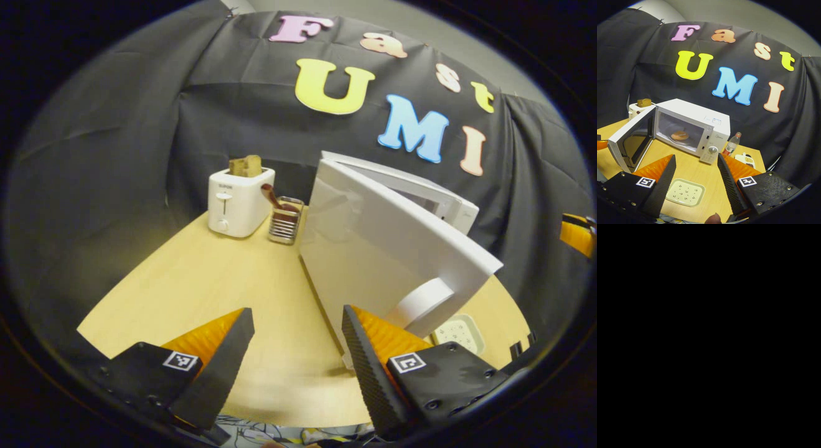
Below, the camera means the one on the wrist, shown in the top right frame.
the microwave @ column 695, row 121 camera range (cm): 44.8
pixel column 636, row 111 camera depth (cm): 48.7
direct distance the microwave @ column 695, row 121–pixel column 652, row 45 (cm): 111.8
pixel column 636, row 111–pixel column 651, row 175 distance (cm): 57.2
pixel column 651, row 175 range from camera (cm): 7.0
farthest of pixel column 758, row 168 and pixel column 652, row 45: pixel column 652, row 45
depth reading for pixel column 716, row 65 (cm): 79.1
